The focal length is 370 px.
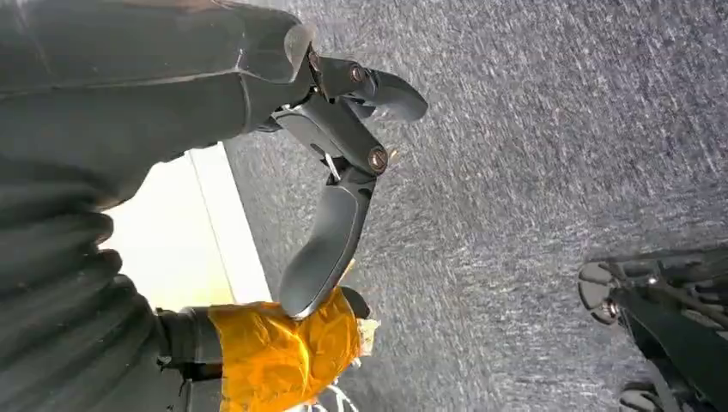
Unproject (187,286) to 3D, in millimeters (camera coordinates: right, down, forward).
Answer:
(-393, 157, 781)

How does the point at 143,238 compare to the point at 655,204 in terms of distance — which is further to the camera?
the point at 143,238

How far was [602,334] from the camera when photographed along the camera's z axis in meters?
0.41

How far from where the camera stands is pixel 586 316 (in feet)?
1.36

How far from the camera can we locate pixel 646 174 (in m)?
0.36

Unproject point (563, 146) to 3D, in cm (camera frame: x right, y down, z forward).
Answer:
(20.9, -7.2, 40.2)

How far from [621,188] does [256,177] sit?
2.188 feet

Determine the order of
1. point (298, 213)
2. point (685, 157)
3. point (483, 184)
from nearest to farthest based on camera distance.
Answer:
point (685, 157), point (483, 184), point (298, 213)

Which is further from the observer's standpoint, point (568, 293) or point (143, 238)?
point (143, 238)

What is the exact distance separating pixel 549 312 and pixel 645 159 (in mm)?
200

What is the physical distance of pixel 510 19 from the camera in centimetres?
40.8

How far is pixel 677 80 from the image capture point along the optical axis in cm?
33.0

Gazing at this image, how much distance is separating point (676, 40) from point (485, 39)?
0.18m

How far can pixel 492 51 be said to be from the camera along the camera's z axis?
0.43m

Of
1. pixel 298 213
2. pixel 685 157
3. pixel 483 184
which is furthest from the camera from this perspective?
pixel 298 213

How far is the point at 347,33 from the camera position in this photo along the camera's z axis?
569 mm

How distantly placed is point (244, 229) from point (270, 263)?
0.352ft

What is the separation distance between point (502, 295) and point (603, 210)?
0.16m

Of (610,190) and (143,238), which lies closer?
(610,190)

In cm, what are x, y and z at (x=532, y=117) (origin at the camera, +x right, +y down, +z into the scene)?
(18.1, -10.8, 41.6)

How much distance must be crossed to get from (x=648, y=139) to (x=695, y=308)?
16.0 centimetres

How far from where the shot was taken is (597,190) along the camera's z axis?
39.0 cm

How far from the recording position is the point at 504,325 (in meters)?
0.48
